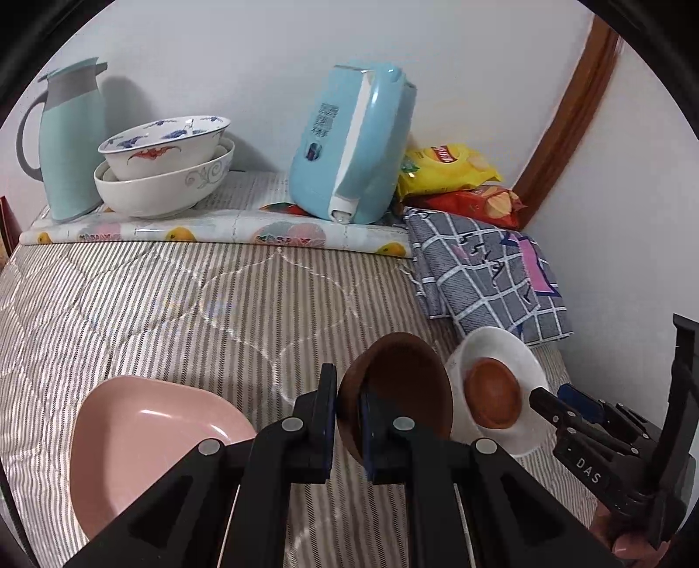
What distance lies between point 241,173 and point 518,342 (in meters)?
0.447

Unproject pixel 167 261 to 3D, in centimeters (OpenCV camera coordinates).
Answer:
(-19.1, -4.5, 24.2)

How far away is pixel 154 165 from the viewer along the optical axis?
7.75 inches

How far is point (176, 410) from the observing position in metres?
0.148

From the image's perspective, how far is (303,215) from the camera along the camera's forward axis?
334 mm

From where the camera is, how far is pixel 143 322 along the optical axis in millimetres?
196

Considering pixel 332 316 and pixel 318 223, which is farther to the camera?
pixel 318 223

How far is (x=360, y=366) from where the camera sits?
10.8cm

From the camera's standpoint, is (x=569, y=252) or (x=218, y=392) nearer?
(x=218, y=392)

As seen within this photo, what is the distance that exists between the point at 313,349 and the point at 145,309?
0.548ft

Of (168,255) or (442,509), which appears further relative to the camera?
(168,255)

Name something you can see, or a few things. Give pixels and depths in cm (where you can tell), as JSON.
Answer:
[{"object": "dark brown bowl", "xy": [404, 385], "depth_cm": 13.6}, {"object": "blue kettle", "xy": [354, 140]}, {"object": "teal jug", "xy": [70, 140]}, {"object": "pink plate", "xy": [144, 433], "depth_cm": 13.5}]

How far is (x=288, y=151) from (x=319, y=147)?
149 mm

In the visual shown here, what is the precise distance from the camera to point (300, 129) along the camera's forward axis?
0.357 m

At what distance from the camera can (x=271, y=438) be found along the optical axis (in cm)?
6.9

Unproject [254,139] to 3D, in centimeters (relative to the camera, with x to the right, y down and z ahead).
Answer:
(-14.5, -26.2, 35.5)

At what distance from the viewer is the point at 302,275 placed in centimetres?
27.8

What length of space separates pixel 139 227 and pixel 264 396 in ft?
0.769
